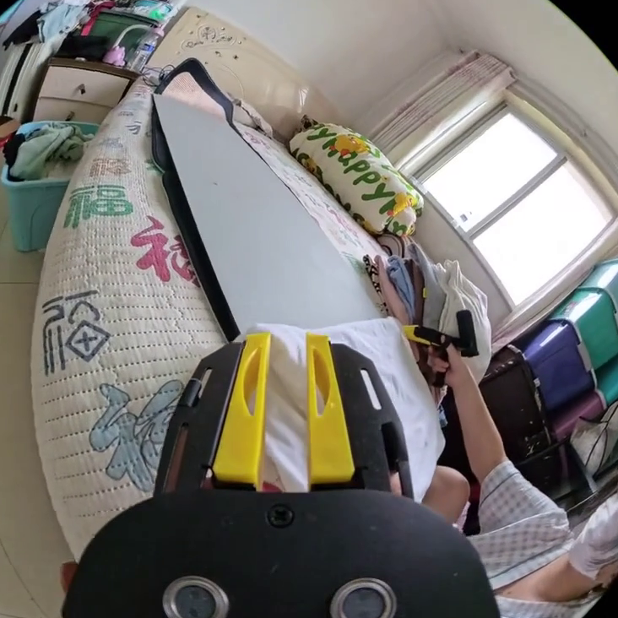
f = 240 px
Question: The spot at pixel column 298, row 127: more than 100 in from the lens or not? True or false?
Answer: False

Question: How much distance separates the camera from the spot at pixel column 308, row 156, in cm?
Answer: Roughly 160.6 cm

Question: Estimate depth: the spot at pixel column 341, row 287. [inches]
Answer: Roughly 20.6 in

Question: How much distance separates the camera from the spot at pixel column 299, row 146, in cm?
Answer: Roughly 159.7 cm

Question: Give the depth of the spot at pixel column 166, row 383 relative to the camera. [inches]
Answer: Roughly 6.4 in

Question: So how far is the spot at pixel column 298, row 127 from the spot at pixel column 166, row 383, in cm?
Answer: Roughly 239.2 cm

